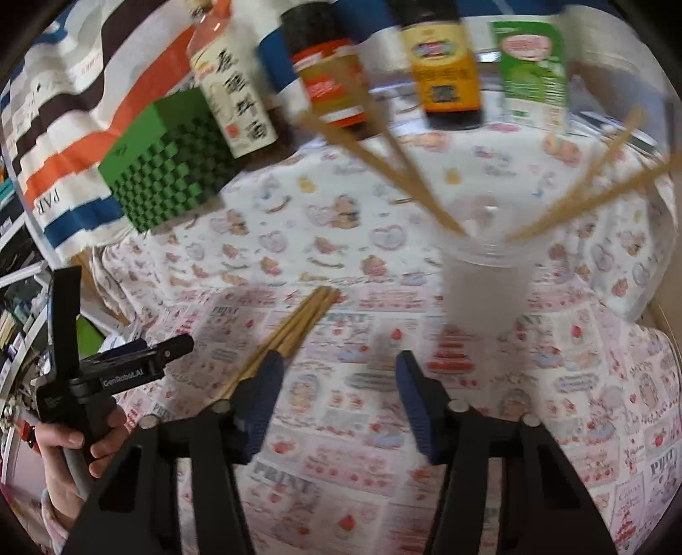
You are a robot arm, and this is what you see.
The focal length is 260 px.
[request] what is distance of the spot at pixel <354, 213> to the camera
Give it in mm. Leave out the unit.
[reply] 246
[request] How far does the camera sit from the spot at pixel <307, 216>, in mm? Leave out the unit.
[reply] 259
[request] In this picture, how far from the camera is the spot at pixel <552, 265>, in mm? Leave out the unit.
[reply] 216
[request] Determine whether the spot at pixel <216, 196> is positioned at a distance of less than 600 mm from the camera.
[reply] Yes.
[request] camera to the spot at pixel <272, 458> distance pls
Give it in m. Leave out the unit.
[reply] 0.174
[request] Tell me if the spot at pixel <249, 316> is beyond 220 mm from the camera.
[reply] Yes.
